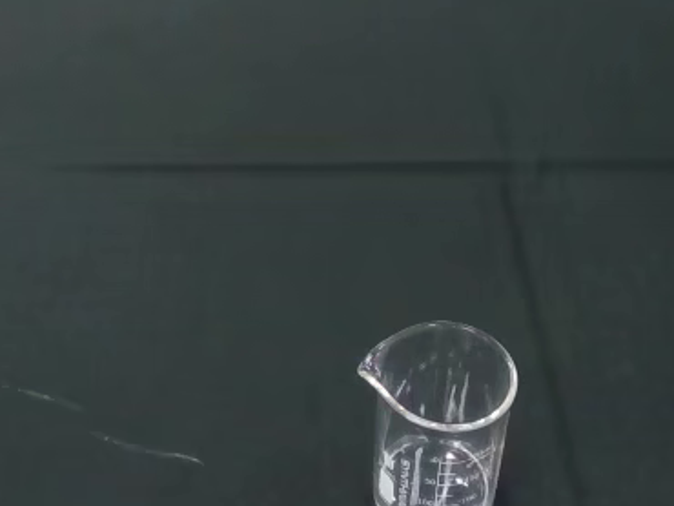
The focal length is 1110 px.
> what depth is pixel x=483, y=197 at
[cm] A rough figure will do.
approximately 78 cm
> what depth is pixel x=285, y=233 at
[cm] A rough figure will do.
approximately 75 cm
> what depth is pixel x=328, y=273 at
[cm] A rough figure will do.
approximately 72 cm
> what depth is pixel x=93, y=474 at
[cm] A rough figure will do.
approximately 61 cm
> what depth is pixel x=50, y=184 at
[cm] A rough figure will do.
approximately 78 cm
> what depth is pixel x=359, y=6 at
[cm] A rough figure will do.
approximately 97 cm
